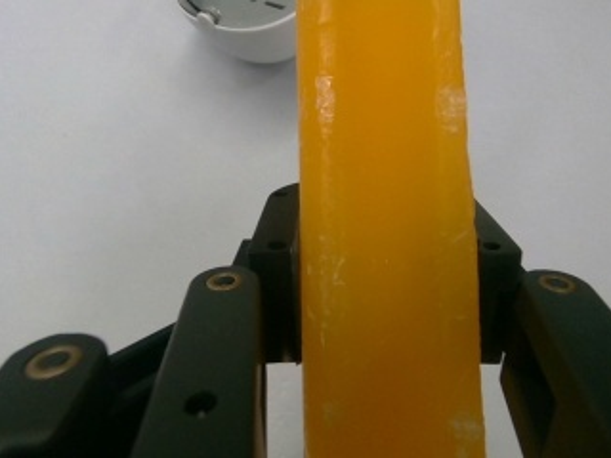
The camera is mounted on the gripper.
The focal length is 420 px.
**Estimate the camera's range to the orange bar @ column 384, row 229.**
7 centimeters

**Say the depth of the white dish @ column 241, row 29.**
20 centimeters

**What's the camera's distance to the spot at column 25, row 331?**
21 centimeters

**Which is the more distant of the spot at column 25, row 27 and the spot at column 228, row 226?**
the spot at column 25, row 27

